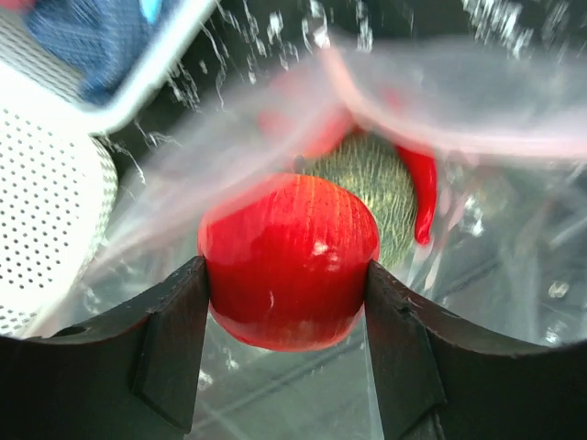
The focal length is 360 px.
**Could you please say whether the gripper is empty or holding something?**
Holding something

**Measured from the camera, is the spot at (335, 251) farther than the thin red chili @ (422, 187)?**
no

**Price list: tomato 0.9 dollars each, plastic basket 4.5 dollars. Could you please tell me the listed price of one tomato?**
0.9 dollars

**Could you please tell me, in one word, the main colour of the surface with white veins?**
Black

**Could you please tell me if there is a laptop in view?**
No, there isn't.

